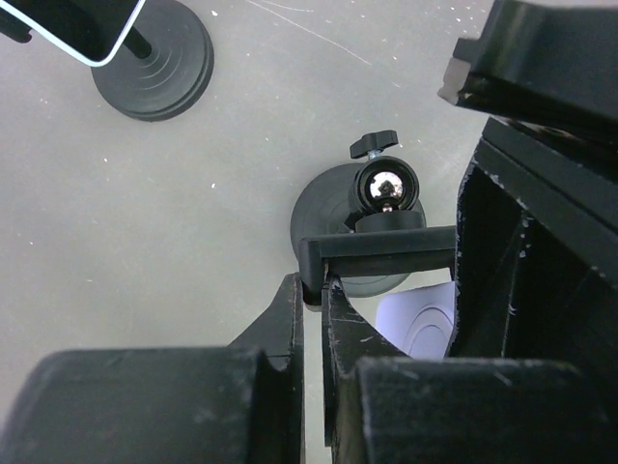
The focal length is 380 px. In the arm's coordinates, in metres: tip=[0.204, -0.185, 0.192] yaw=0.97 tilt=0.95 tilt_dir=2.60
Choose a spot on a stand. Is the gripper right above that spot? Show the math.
Stand: pixel (155, 77)
Where the gripper would land: (335, 270)
Gap right in the picture ≈ -0.157 m
Gap up in the picture ≈ 0.169 m
Picture right, in the arm's axes = (cos(yaw), sin(yaw)) = (cos(0.97), sin(0.97)) = (0.565, 0.825)
Picture up, in the arm's axes = (-sin(yaw), cos(yaw)) = (-0.825, 0.565)
Move = gap right · picture right + gap up · picture up = -0.157 · (0.565, 0.825) + 0.169 · (-0.825, 0.565) = (-0.228, -0.034) m
Target = tip + move = (0.204, -0.185) + (-0.228, -0.034) = (-0.024, -0.219) m
Distance to move = √((-0.228)² + (-0.034)²) = 0.231 m
Lined up (within 0.02 m)? 0.231 ≥ 0.02, so no
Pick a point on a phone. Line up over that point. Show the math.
Phone: pixel (89, 29)
Where the gripper would land: (335, 270)
Gap right in the picture ≈ -0.134 m
Gap up in the picture ≈ 0.139 m
Picture right, in the arm's axes = (cos(yaw), sin(yaw)) = (cos(0.97), sin(0.97)) = (0.565, 0.825)
Picture up, in the arm's axes = (-sin(yaw), cos(yaw)) = (-0.825, 0.565)
Move = gap right · picture right + gap up · picture up = -0.134 · (0.565, 0.825) + 0.139 · (-0.825, 0.565) = (-0.190, -0.032) m
Target = tip + move = (0.204, -0.185) + (-0.190, -0.032) = (0.014, -0.217) m
Distance to move = √((-0.190)² + (-0.032)²) = 0.193 m
Lined up before moving (within 0.02 m)? 0.193 ≥ 0.02, so no
